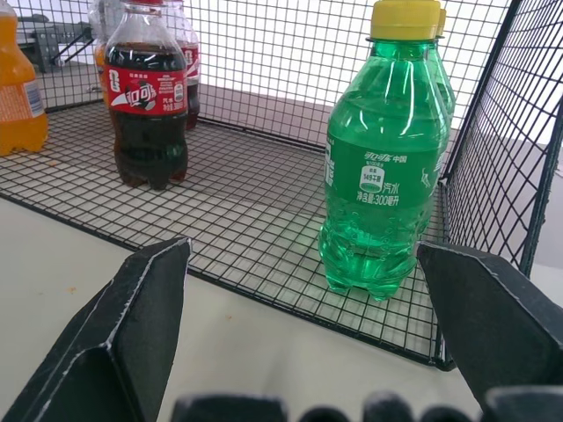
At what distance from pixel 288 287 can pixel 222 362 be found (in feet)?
0.225

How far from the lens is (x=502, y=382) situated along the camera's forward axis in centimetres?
6.8

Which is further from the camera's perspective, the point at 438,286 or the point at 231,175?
the point at 231,175

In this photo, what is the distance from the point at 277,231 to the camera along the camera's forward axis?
27.7 cm

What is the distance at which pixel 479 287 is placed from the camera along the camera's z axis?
0.076 m

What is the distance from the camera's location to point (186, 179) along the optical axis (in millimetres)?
337

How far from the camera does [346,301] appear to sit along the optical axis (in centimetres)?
22.0

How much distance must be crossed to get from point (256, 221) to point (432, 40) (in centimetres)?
17.8

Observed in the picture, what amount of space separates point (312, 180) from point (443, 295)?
0.912ft

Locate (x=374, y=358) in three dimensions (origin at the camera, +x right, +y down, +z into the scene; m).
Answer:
(0.052, 0.079, 0.185)

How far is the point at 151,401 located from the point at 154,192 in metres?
0.262

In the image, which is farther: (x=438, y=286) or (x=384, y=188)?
(x=384, y=188)

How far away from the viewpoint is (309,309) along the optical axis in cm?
21.0

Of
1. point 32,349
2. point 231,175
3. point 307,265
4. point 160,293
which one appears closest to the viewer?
point 160,293

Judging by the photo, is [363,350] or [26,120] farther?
[26,120]

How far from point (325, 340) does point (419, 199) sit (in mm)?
94

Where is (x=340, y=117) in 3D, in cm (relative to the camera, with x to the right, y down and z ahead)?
(3.3, -4.9, 18.0)

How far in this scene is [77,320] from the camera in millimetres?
63

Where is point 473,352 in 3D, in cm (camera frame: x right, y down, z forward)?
(4.4, 3.2, 7.7)

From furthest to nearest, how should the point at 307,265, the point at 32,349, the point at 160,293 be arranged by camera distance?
the point at 307,265 → the point at 32,349 → the point at 160,293

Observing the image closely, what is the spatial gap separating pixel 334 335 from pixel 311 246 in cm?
8.2

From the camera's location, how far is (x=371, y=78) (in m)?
0.171

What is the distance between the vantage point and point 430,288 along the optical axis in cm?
9.7
